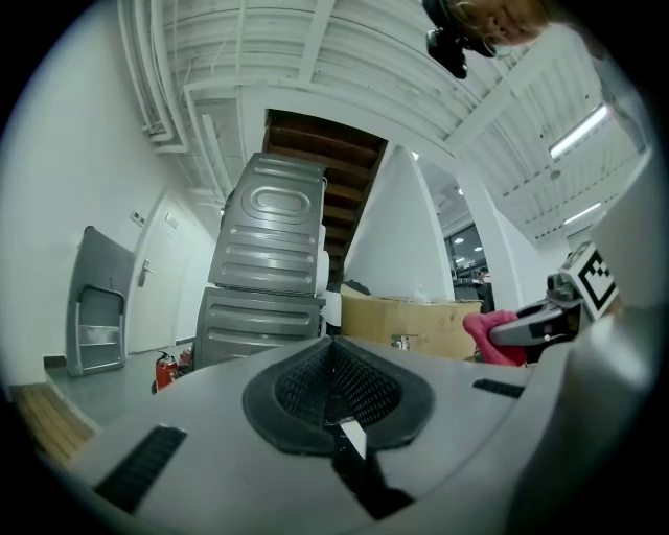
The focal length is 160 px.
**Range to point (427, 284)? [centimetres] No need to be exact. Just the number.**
103

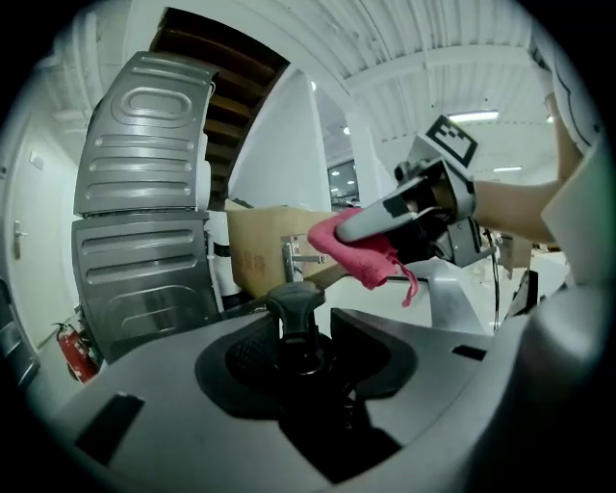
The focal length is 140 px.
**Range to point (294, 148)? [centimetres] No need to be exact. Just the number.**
119

